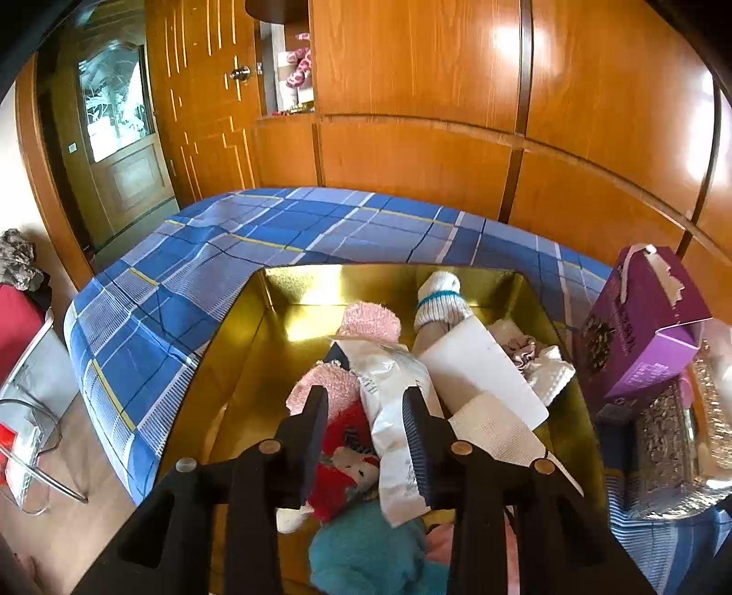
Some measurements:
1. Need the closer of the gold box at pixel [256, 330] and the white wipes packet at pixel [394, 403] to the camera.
The white wipes packet.
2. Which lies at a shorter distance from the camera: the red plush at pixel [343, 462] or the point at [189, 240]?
The red plush at pixel [343, 462].
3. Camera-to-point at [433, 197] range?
~481 millimetres.
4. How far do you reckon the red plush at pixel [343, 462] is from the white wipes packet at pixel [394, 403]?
~45 millimetres.
